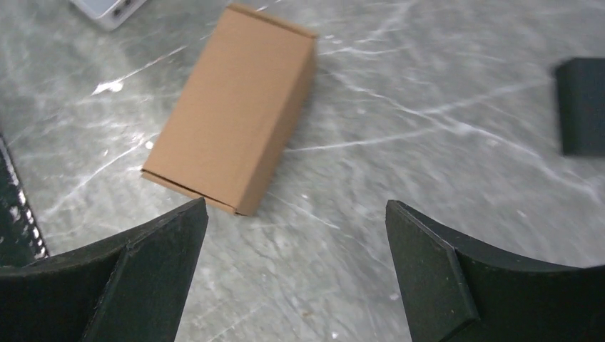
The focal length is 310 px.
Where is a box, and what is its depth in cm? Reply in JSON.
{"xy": [225, 135], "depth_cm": 27.1}
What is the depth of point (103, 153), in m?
0.322
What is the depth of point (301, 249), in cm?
30.4
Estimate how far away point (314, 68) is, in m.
0.323
